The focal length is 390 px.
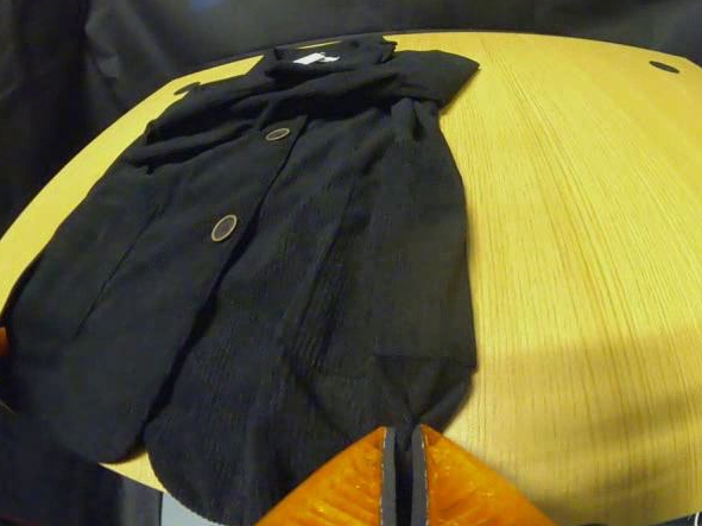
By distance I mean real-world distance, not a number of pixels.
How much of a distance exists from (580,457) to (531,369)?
4.6 centimetres

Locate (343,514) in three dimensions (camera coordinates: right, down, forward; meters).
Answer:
(-0.004, 0.072, 0.081)

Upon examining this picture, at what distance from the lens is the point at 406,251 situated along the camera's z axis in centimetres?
19.1

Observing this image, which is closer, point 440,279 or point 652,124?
point 440,279

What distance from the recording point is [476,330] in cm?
15.8

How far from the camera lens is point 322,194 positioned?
9.16 inches

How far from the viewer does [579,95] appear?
1.007 feet

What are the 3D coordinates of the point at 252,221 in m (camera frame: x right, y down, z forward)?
(-0.061, -0.030, 0.236)

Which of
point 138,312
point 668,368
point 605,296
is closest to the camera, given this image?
point 668,368

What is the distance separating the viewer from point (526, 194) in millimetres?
212

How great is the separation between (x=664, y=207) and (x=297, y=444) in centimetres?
25.1

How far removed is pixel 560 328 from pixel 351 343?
91 mm

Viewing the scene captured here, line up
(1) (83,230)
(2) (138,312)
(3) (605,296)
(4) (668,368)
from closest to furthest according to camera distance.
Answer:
(4) (668,368)
(3) (605,296)
(2) (138,312)
(1) (83,230)

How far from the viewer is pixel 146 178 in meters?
0.319

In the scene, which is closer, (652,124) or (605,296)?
(605,296)

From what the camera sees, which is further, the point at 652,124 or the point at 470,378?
the point at 652,124

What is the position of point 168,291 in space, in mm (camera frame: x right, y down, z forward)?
(-106, 15, 208)

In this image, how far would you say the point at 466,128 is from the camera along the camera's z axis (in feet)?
0.918

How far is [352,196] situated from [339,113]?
137 millimetres

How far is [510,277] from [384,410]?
9.1 centimetres

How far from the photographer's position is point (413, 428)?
12.9 cm

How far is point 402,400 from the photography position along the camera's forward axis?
0.138 metres

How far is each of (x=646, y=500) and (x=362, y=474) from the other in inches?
4.33
